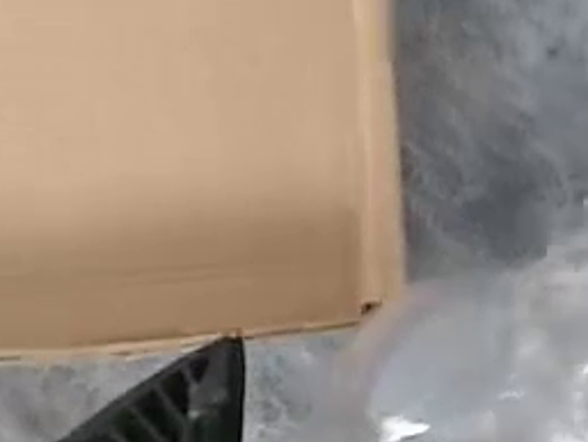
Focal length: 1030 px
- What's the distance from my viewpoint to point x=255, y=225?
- About 19.6 cm from the camera.
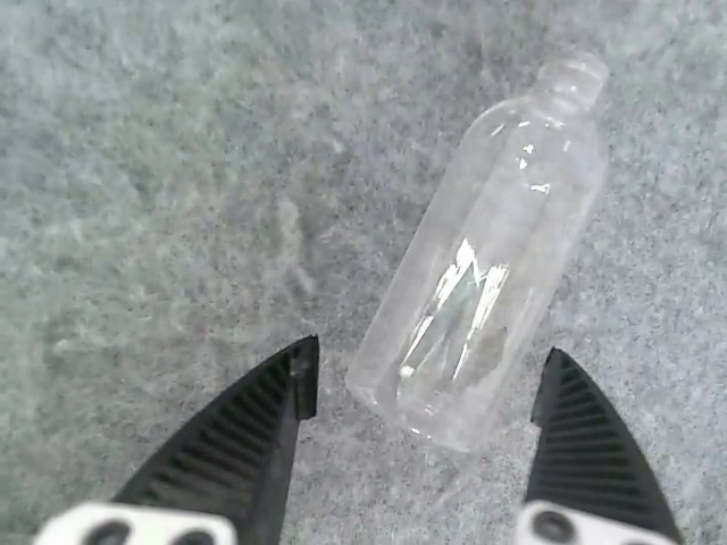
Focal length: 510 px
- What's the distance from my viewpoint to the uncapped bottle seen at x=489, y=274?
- About 17.4 cm from the camera.
